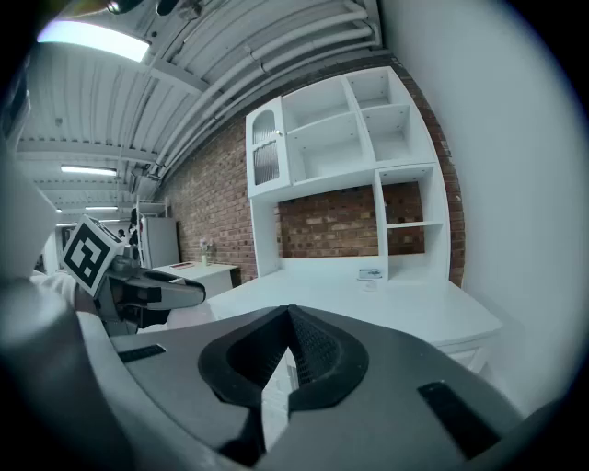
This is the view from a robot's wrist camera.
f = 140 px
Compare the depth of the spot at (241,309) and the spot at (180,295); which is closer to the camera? The nearer one is the spot at (180,295).
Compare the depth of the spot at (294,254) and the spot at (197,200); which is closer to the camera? The nearer one is the spot at (294,254).
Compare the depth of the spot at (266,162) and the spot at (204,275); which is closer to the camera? The nearer one is the spot at (266,162).
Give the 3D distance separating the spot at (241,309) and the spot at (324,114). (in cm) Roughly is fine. Roughly 121 cm.
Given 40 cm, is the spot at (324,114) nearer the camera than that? no
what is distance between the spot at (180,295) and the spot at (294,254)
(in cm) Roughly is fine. They're about 94 cm apart.
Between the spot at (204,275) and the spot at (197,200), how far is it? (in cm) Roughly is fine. Just about 119 cm.
